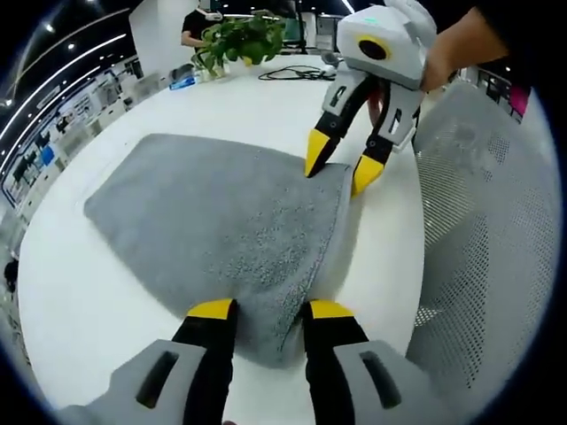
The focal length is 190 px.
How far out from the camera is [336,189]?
174 millimetres

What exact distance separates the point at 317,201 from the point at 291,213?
27 millimetres

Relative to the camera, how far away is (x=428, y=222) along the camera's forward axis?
0.157 m

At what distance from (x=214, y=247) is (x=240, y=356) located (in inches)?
3.52

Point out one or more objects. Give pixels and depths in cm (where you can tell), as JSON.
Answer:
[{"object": "green potted plant", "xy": [244, 40]}, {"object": "black cable", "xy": [292, 73]}, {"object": "white round table", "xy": [80, 292]}, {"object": "grey towel", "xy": [221, 226], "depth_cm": 16.1}]

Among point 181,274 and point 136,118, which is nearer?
point 181,274

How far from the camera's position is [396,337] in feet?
0.327

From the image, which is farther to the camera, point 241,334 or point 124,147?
point 124,147

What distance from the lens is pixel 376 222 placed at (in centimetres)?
16.4

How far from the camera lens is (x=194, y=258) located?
0.144 m

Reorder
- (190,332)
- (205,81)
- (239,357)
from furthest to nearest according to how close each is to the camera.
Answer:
1. (205,81)
2. (239,357)
3. (190,332)

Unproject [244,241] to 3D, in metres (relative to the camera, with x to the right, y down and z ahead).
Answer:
(-0.027, 0.021, 0.152)

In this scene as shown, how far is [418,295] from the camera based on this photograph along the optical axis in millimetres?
116

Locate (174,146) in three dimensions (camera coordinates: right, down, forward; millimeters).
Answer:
(-162, -109, 248)

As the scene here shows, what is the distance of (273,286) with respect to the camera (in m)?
0.127

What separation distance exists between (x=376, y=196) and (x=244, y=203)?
0.138 m

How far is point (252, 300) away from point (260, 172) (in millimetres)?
132

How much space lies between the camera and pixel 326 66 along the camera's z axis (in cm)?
49.9
